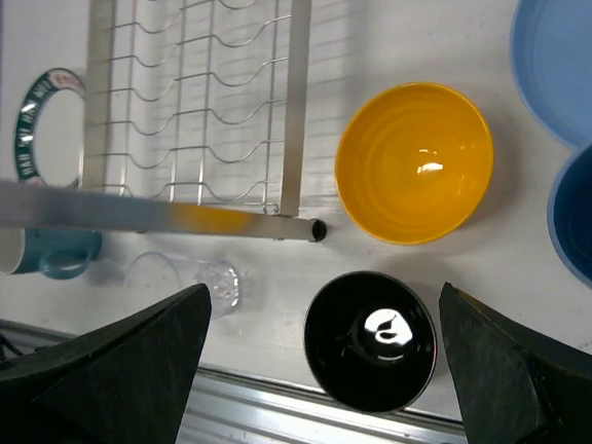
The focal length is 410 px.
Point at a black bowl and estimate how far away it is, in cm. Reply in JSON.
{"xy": [368, 331], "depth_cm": 36.2}
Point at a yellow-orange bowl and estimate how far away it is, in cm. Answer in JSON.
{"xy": [414, 158], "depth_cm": 34.8}
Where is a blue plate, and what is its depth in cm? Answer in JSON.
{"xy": [583, 56], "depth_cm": 29.7}
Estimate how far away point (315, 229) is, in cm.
39.5
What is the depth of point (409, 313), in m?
0.345
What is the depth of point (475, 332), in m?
0.109
